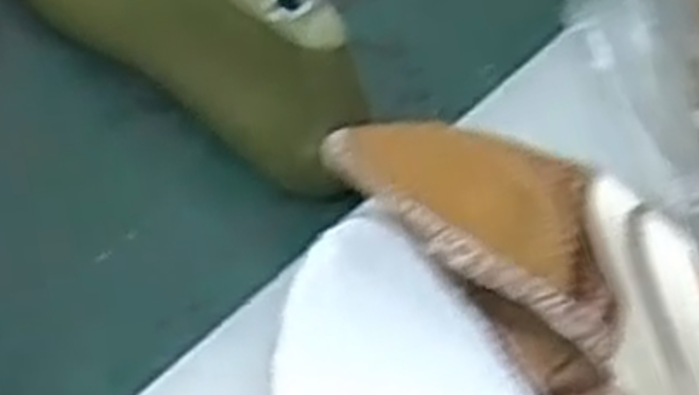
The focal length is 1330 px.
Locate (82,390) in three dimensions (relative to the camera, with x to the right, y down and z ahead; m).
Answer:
(-0.100, 0.072, 0.495)

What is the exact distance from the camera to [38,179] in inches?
21.76

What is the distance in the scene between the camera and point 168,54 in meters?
0.530

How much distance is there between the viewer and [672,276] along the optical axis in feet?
1.119

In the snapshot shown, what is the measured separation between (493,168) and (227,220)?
0.181 m

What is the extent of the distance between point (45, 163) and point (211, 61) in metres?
0.100

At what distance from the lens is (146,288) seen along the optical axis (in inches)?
20.51

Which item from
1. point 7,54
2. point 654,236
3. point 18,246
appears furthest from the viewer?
point 7,54

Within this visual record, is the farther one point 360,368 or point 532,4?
point 532,4

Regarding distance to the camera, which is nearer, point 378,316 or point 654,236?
point 654,236

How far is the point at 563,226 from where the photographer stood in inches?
14.23

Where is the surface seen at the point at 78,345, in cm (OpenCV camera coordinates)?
(-10.4, 5.7, 50.8)

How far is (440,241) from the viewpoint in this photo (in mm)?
377

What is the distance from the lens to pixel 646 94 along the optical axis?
467mm

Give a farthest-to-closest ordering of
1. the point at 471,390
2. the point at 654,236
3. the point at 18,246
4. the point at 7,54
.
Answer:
the point at 7,54, the point at 18,246, the point at 471,390, the point at 654,236

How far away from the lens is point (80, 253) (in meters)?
0.532

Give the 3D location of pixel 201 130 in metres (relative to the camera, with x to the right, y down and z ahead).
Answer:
(-0.062, -0.028, 0.553)

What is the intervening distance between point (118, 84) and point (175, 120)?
37 mm

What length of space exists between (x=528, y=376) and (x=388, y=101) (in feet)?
0.754

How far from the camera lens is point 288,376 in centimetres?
42.0

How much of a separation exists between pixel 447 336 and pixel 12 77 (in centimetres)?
27.5

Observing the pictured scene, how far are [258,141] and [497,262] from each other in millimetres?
171

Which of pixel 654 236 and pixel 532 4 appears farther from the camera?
pixel 532 4
